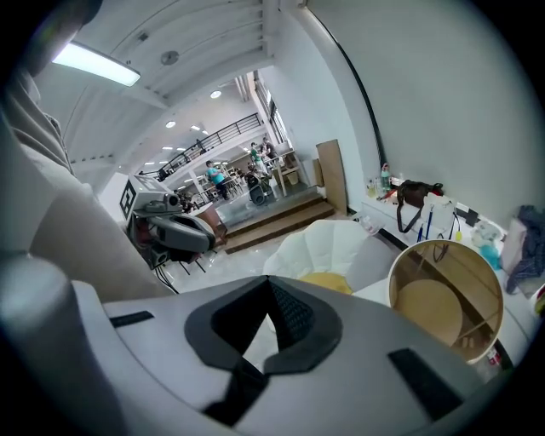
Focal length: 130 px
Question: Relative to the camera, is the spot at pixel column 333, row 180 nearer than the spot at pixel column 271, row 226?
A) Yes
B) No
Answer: A) Yes

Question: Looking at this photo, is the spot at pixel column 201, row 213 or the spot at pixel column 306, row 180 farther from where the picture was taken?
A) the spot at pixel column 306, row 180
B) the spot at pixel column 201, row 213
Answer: A) the spot at pixel column 306, row 180

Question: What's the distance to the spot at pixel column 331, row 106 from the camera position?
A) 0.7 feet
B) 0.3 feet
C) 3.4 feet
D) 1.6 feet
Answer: C) 3.4 feet

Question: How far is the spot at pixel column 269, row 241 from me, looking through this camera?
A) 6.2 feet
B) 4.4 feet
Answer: A) 6.2 feet

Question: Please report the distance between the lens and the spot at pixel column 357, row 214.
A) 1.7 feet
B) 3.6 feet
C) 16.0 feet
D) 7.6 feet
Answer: B) 3.6 feet

